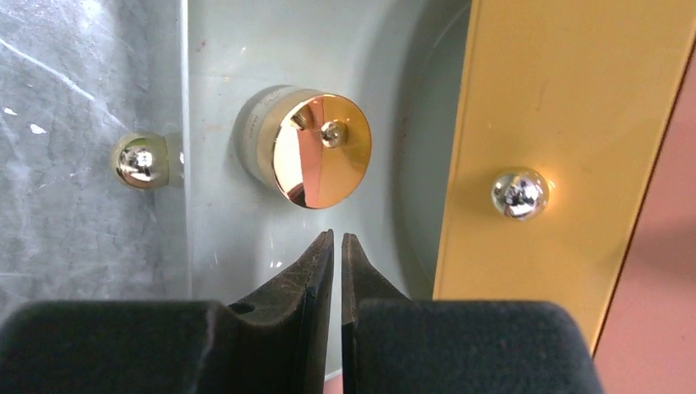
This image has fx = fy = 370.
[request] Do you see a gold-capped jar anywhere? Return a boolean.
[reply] True
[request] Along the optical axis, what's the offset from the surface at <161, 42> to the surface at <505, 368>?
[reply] Approx. -14.2 centimetres
